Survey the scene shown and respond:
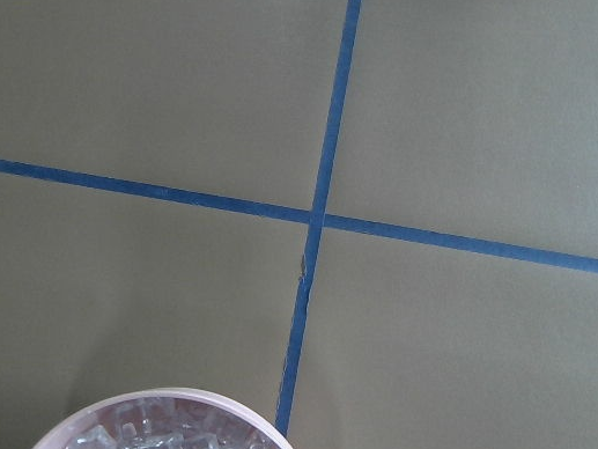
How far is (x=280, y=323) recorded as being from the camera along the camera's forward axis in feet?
1.331

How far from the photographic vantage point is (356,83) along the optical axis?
41.3 cm

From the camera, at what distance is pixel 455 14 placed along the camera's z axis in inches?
16.32

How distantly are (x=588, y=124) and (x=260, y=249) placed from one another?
264 mm

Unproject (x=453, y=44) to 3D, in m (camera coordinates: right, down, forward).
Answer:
(0.119, -0.138, 0.414)

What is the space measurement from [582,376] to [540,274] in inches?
3.14

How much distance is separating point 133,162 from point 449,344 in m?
0.277

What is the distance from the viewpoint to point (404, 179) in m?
0.410

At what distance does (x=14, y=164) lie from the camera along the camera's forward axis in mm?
411

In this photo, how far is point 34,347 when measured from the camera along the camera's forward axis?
40.5cm

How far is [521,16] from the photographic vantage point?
41.4 cm

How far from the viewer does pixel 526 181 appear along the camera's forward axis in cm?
41.0

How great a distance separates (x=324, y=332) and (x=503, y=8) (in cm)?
28.3

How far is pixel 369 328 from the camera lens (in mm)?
406

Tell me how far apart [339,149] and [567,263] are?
7.44 inches

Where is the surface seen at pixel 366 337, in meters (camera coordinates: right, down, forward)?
(0.050, 0.084, 0.405)

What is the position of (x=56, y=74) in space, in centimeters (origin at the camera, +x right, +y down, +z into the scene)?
(-19.3, -11.9, 41.3)

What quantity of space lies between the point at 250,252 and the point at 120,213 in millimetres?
106
